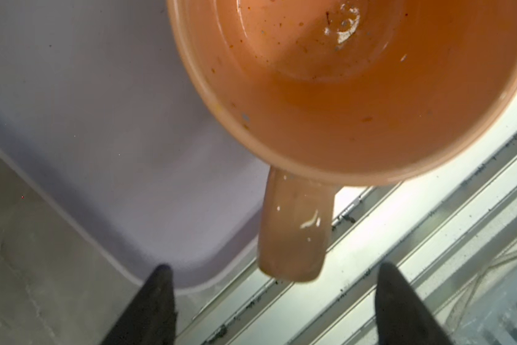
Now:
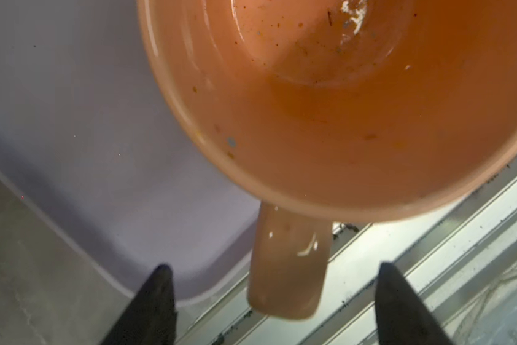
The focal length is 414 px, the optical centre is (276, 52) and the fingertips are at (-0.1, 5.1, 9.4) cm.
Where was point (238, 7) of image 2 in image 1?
[243, 8]
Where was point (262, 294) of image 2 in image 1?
[271, 259]
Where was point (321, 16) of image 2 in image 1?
[320, 16]
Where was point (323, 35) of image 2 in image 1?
[321, 34]
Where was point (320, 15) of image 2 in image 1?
[319, 15]
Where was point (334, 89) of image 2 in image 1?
[332, 83]
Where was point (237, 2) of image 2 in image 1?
[242, 3]
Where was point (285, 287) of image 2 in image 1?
[291, 251]
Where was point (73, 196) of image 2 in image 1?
[83, 189]
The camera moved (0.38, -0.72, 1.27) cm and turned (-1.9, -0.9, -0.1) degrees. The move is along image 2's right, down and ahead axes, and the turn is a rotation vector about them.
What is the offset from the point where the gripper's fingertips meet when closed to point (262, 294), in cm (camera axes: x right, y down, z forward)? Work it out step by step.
In image 1: (271, 259)
Lens distortion: small
With the camera's turn undone = (271, 259) rotated by (1.9, 0.9, 0.1) degrees = (277, 242)
Shift in y = 242 - 294 = -52 px
Pixels from centre = 242 - 52 = 190 px
Depth = (focal length * move down - pixels from centre * move ahead) / shift = (414 * (-0.72) - 190 * 1.27) / (-52) = (-298.08 - 241.3) / (-52) = -539.38 / (-52) = 10.4 cm
Right of the camera ~ -0.3 cm
Down from the camera ~ 5.7 cm
From the fingertips = (right, down, depth) - fingertips = (-0.3, 5.7, 10.4) - (-0.1, 5.1, 9.4) = (-0.2, 0.6, 1.0) cm
If I closed now, would that point be between the fingertips? maybe
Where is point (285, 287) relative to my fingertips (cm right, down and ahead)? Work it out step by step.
In image 1: (291, 251)
Lens distortion: small
With the camera's turn undone = (291, 251) rotated by (1.9, 0.9, 0.1) degrees = (297, 235)
Shift in y = 235 - 287 = -52 px
Pixels from centre = 235 - 52 = 183 px
Depth = (focal length * move down - pixels from centre * move ahead) / shift = (414 * (-0.72) - 183 * 1.27) / (-52) = (-298.08 - 232.41) / (-52) = -530.49 / (-52) = 10.2 cm
Right of the camera ~ 0.2 cm
Down from the camera ~ 5.4 cm
From the fingertips = (right, down, depth) - fingertips = (0.2, 5.4, 10.2) - (-0.1, 5.1, 9.4) = (0.3, 0.3, 0.8) cm
If I closed now, would that point be between the fingertips? maybe
